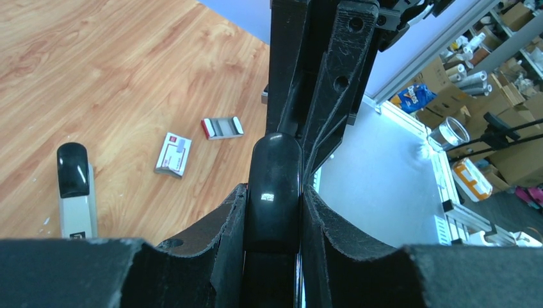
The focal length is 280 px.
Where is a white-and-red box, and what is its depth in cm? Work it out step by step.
Location: (176, 147)
Opposite edges: (161, 151), (186, 160)
Span in the image = √((186 − 161)² + (160 − 151)²) = 27 px
Actual span ≈ 3.8 cm
Distance = focal length × actual span ÷ span in the image = 280 × 3.8 ÷ 27 = 39.4 cm
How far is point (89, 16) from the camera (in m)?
0.485
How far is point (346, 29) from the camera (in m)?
0.152
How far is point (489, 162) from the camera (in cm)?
304.3
